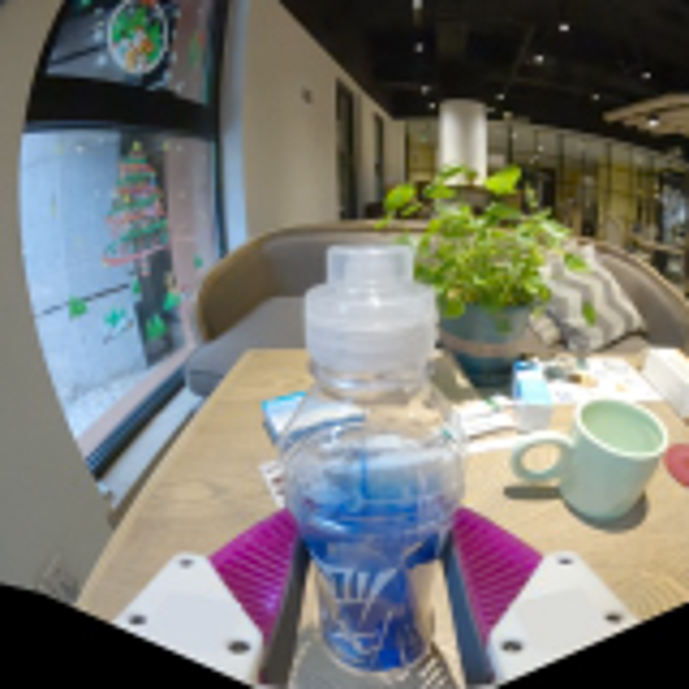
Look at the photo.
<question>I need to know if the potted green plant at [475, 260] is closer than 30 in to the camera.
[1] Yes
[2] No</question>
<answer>[1] Yes</answer>
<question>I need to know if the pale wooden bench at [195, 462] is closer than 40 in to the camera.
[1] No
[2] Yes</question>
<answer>[2] Yes</answer>
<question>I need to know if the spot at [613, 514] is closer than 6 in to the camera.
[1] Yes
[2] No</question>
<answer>[2] No</answer>
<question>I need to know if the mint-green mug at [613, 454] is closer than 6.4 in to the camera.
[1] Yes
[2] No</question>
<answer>[2] No</answer>
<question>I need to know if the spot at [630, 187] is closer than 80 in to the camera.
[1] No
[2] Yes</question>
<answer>[1] No</answer>
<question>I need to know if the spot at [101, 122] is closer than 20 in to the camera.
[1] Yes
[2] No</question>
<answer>[2] No</answer>
